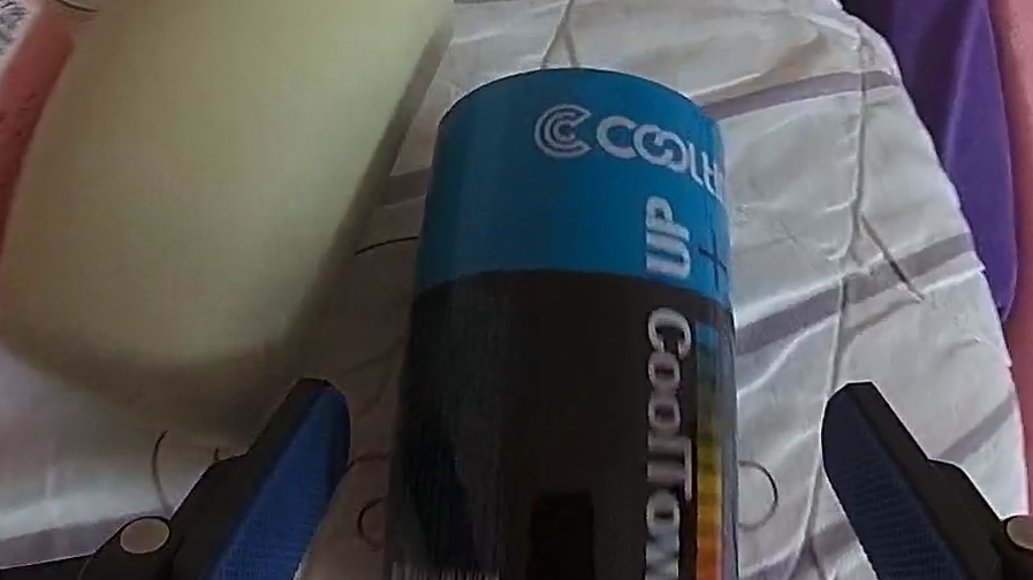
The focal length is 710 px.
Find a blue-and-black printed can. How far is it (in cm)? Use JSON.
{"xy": [567, 373], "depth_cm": 10.7}
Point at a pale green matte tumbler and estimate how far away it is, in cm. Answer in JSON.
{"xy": [214, 154], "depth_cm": 10.9}
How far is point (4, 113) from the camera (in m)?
0.111
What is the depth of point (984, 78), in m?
0.520
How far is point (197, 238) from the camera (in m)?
0.105
